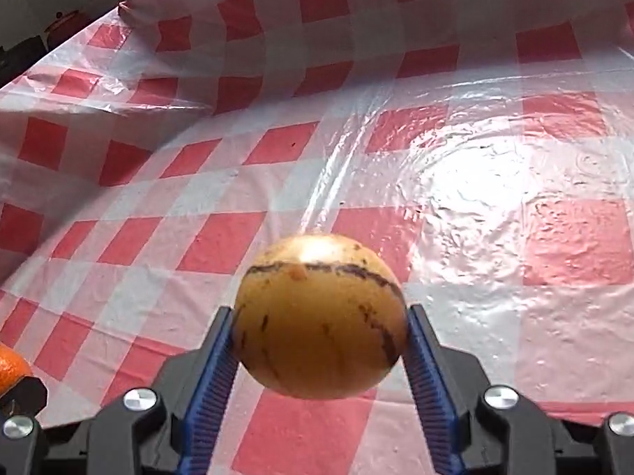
State which way the red-and-white checked cloth at column 589, row 97 must move sideways for it to be horizontally centred in the photo.
Answer:
left
I need the image direction: is the yellow fruit at column 318, row 326 up or down from the red-and-white checked cloth at column 589, row 97 in this shot?
Answer:
down
Would a person carrying the red-and-white checked cloth at column 589, row 97 over to the yellow fruit at column 318, row 326 have to move it toward the right or the left side of the photo?
Answer:
left
width of the yellow fruit at column 318, row 326 less than 0.1 m?
Answer:
yes
For the yellow fruit at column 318, row 326 to reach the red-and-white checked cloth at column 589, row 97, which depth direction relative to the camera is needed: farther or closer?
Answer:
farther
